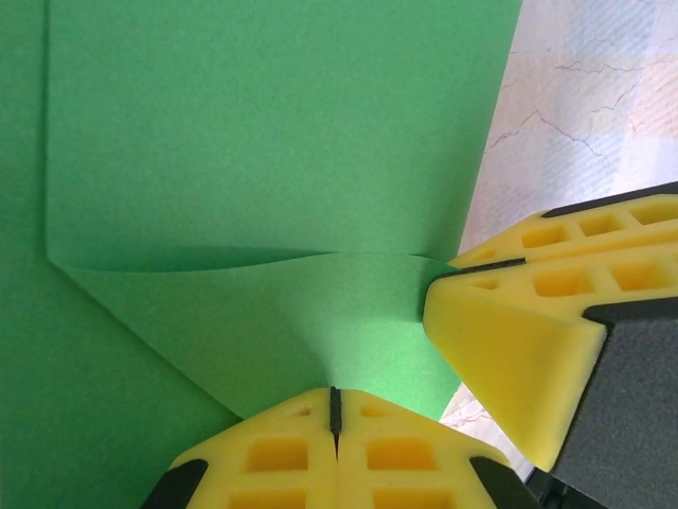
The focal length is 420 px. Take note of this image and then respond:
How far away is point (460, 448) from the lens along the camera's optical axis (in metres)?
0.065

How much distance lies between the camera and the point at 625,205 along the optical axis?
3.96 inches

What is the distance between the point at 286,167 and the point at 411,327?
0.190ft

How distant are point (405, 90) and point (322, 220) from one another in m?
0.032

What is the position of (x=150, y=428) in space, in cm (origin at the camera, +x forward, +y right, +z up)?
(6.4, -2.8, -2.7)

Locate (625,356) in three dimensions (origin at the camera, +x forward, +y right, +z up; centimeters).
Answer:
(6.6, 4.7, -1.6)

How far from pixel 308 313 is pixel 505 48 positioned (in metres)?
0.086

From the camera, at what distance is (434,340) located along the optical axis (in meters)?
0.101

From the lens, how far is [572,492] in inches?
12.12

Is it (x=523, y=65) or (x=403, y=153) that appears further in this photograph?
(x=523, y=65)

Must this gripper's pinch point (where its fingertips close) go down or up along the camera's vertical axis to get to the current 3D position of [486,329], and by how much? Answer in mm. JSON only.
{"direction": "up", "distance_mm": 20}

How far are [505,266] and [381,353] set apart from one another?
3.6 cm

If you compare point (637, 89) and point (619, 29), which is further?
point (637, 89)

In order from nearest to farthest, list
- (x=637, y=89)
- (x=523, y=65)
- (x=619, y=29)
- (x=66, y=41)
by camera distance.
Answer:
(x=66, y=41)
(x=523, y=65)
(x=619, y=29)
(x=637, y=89)

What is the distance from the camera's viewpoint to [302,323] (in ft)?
0.265

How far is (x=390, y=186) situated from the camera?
8.9 centimetres

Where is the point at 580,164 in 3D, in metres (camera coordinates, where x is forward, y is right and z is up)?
(0.179, 0.107, 0.039)

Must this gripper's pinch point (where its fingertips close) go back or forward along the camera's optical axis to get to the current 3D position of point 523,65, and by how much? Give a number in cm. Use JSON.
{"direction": "forward", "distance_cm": 2.4}

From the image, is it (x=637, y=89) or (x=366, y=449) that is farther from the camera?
(x=637, y=89)

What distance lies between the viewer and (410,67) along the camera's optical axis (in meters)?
0.083

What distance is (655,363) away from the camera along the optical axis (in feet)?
0.214

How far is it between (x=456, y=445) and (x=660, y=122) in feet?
1.026

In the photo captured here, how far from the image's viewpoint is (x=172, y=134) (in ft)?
0.178

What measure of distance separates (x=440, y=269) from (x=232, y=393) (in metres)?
0.058

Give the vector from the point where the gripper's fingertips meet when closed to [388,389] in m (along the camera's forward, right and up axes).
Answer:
(0.016, 0.014, 0.000)

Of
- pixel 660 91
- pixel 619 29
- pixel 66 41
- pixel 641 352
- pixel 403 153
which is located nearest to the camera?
pixel 66 41

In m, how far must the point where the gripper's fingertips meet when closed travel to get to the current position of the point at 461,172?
0.067
